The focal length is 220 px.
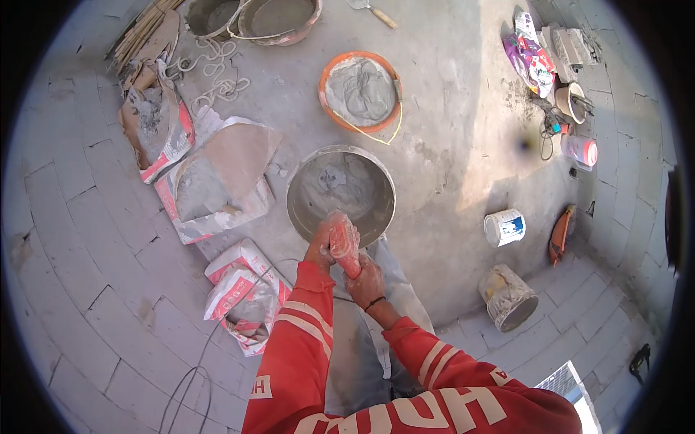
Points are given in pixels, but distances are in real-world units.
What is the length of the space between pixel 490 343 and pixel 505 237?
2.479 feet

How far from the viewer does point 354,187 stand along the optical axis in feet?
2.584

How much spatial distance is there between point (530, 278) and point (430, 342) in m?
1.405

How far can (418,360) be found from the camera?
1.136ft

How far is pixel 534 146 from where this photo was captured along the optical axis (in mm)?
842

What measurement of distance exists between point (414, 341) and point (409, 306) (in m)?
0.222

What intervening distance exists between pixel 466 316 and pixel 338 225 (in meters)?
1.428

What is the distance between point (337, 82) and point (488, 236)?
1.065m

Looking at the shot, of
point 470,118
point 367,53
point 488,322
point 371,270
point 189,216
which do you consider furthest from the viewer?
point 488,322

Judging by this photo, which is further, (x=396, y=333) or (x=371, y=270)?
(x=371, y=270)

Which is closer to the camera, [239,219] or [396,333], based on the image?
[396,333]

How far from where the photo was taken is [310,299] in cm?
39.4

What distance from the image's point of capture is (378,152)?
0.892m

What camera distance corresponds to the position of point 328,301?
41.4cm

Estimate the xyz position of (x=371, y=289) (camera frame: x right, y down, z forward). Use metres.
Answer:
(0.060, 0.147, 0.454)

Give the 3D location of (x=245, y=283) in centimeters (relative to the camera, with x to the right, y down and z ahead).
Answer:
(-45.1, 28.7, 93.0)

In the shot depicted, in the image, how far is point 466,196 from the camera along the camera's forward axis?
1.001 m

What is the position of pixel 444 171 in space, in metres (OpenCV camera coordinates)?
(0.475, -0.228, 0.942)

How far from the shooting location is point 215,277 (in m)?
1.011

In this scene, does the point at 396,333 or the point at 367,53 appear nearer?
the point at 396,333

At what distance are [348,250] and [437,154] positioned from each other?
716 mm

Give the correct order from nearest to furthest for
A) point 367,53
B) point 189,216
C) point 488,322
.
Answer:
point 367,53 → point 189,216 → point 488,322

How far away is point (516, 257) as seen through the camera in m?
1.137
